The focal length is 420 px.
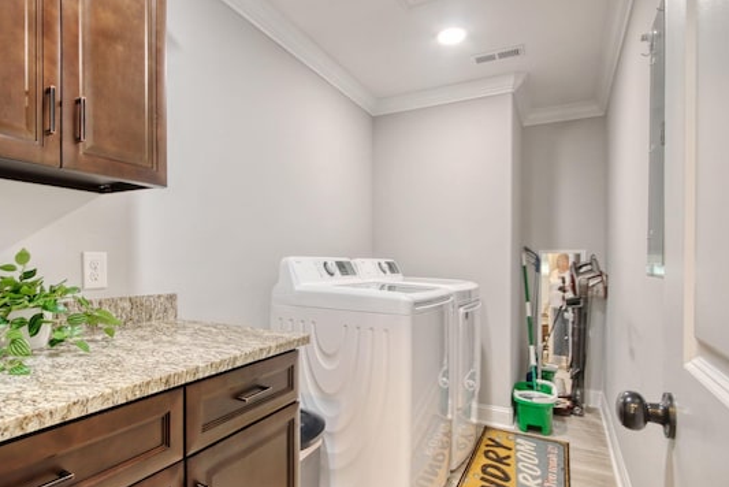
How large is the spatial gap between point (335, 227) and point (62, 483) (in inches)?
87.8

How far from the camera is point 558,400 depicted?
3303mm

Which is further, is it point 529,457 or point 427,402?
point 529,457

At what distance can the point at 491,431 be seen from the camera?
2954 mm

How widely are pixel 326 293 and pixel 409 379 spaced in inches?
20.9

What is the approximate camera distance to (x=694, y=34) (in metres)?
0.59

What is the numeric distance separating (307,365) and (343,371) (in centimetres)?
20

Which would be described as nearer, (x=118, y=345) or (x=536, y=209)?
(x=118, y=345)

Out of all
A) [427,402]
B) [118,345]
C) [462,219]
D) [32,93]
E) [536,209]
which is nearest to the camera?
[32,93]

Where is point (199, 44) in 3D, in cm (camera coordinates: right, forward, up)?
(-71, 174, 85)

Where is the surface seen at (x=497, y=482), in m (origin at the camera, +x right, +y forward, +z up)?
(0.69, 2.28, -1.25)

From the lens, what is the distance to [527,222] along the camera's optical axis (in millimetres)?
3704

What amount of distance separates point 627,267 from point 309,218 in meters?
1.70

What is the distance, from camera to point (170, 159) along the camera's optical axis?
1.60 m

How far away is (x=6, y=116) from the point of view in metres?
0.89

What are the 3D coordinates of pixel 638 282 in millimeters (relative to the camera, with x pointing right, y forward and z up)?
(1151, 1860, -163)

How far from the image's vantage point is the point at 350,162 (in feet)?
10.0

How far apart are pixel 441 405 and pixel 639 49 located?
5.83ft

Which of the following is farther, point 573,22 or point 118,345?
point 573,22

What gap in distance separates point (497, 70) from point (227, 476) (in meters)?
2.78

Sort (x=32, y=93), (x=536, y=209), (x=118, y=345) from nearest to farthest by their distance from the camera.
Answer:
(x=32, y=93), (x=118, y=345), (x=536, y=209)

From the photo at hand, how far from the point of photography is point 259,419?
115 cm

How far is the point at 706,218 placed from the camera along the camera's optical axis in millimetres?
522
